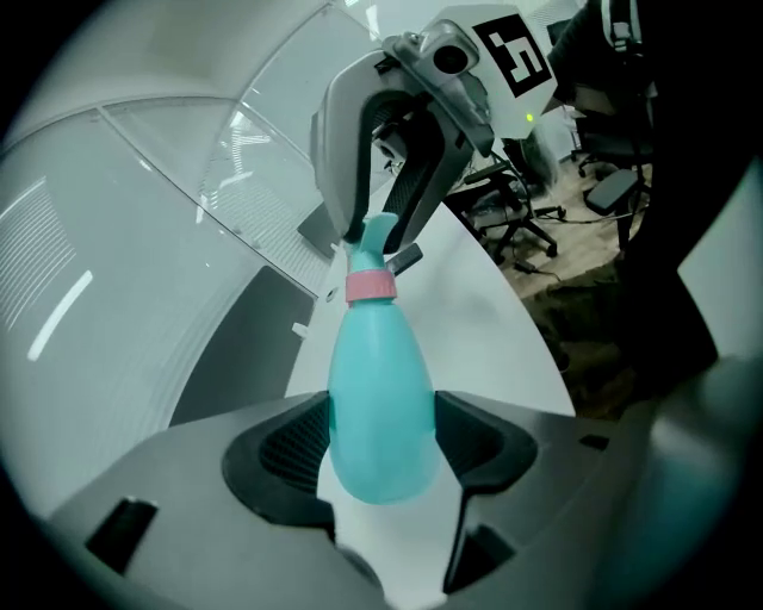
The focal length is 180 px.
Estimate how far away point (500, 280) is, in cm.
23.8
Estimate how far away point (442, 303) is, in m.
0.291
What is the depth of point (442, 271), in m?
0.334
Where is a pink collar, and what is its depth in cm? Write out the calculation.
Position in the image: (368, 286)
Endpoints: (345, 290), (395, 281)
Span in pixels = √((395 − 345)² + (290 − 281)²) = 51 px
Real span ≈ 2.4 cm
Depth = focal length × real span / span in pixels = 180 × 2.4 / 51 = 8.5 cm
